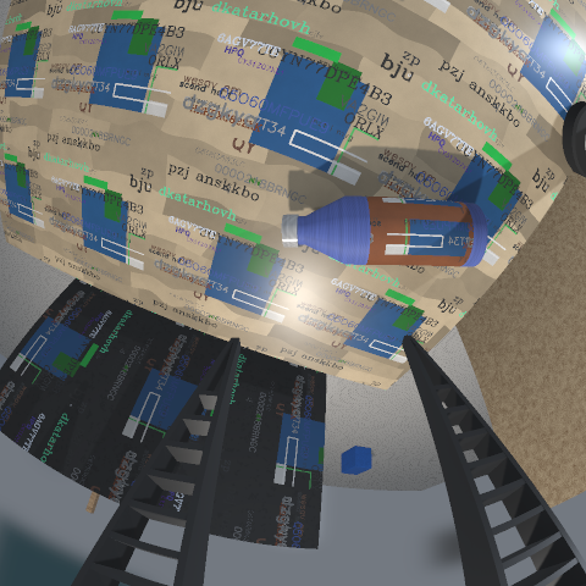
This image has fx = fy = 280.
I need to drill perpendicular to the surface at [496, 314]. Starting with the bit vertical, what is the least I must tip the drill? Around 90°
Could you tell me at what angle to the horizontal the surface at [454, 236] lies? Around 21°
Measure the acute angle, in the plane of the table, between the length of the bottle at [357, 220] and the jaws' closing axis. Around 3°
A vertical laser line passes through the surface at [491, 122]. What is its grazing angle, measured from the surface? Around 90°
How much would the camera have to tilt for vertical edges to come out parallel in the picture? Around 52°
